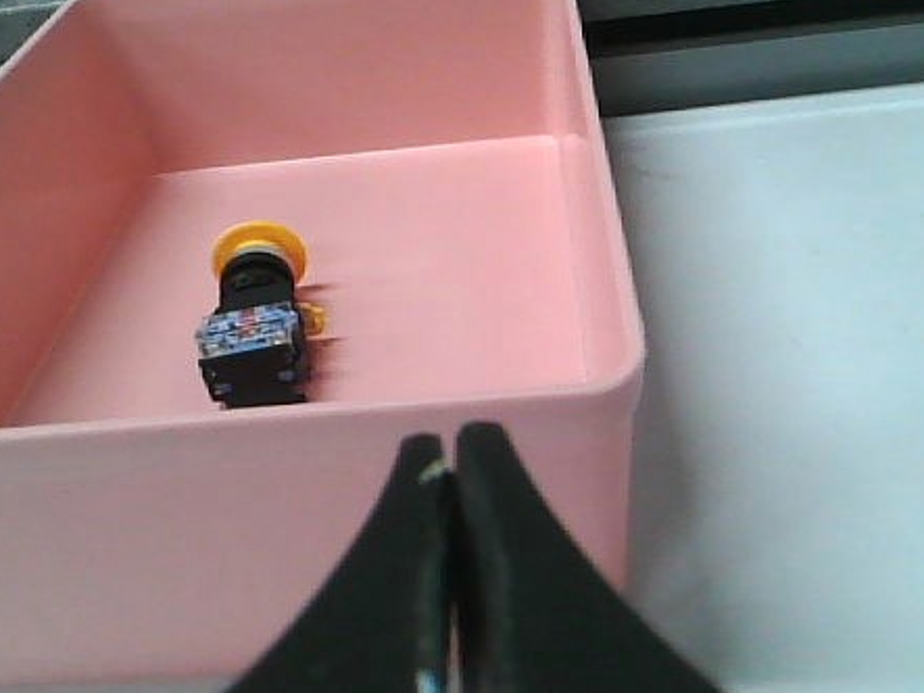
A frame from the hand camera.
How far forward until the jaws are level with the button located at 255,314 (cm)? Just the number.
22.9
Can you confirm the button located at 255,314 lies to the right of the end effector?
No
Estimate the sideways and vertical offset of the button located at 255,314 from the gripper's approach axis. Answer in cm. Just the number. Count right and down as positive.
(-7.0, 8.4)
